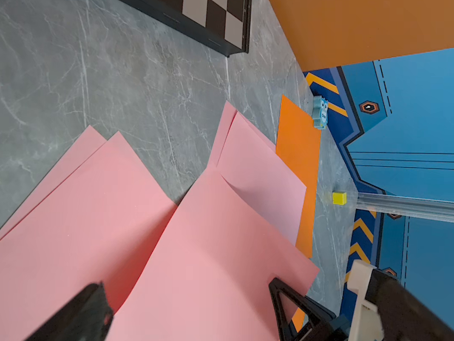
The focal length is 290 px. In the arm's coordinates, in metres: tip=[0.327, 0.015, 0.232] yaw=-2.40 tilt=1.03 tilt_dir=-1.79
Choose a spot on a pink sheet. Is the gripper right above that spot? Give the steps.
Pink sheet: at (90, 141)
Spot straight below the gripper: (19, 213)
Gap right in the image ≈ 0.053 m
Gap up in the image ≈ 0.055 m
Image right, in the arm's axes = (cos(yaw), sin(yaw)) = (cos(-2.40), sin(-2.40)) = (-0.737, -0.675)
Image up, in the arm's axes = (-sin(yaw), cos(yaw)) = (0.675, -0.737)
Move = gap right * image right + gap up * image up = 0.053 * (-0.737, -0.675) + 0.055 * (0.675, -0.737) = (-0.002, -0.076) m
New position = tip + move = (0.327, 0.015) + (-0.002, -0.076) = (0.325, -0.061) m
Distance to move = sqrt((-0.002)^2 + (-0.076)^2) = 0.076 m
Lined up (within 0.02 m)? 0.076 >= 0.02, so no
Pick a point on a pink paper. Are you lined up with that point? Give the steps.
Pink paper: at (88, 237)
Spot straight below the gripper: (19, 213)
Gap right in the image ≈ 0.052 m
Gap up in the image ≈ -0.029 m
Image right, in the arm's axes = (cos(yaw), sin(yaw)) = (cos(-2.40), sin(-2.40)) = (-0.737, -0.675)
Image up, in the arm's axes = (-sin(yaw), cos(yaw)) = (0.675, -0.737)
Move = gap right * image right + gap up * image up = 0.052 * (-0.737, -0.675) + (-0.029) * (0.675, -0.737) = (-0.058, -0.014) m
New position = tip + move = (0.327, 0.015) + (-0.058, -0.014) = (0.269, 0.001) m
Distance to move = sqrt((-0.058)^2 + (-0.014)^2) = 0.060 m
Lined up (within 0.02 m)? 0.060 >= 0.02, so no
